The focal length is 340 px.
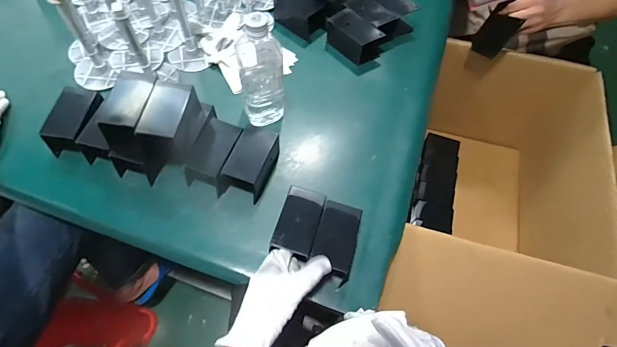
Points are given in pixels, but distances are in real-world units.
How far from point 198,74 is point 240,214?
0.316 meters

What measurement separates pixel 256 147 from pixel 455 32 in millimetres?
784

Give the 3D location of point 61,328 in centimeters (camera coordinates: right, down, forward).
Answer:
(-69.9, 44.0, 97.3)

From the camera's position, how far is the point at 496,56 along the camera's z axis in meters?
0.795

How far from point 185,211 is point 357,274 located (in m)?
0.278

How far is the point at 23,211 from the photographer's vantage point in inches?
24.06

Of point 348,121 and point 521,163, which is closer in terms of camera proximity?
point 348,121

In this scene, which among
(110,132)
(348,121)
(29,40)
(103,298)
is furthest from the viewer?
(103,298)

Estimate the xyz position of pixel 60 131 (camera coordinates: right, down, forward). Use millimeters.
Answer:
(-379, -64, 525)

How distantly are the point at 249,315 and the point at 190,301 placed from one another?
2.694 feet

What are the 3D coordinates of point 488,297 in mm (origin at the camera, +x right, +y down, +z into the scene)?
(303, 209, 578)

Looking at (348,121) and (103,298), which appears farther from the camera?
(103,298)

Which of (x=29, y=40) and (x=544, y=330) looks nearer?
(x=544, y=330)

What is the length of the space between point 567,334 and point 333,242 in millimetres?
442

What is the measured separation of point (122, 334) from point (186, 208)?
2.546 feet

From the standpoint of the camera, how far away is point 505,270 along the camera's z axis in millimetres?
558

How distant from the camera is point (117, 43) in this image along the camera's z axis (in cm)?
67.2

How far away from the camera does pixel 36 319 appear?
584 mm

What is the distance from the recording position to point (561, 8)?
710 mm

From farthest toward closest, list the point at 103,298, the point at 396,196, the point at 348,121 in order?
the point at 103,298 → the point at 348,121 → the point at 396,196

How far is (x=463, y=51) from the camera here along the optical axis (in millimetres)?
832

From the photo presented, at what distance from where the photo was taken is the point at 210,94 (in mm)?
689

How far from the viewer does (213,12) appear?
0.731 meters
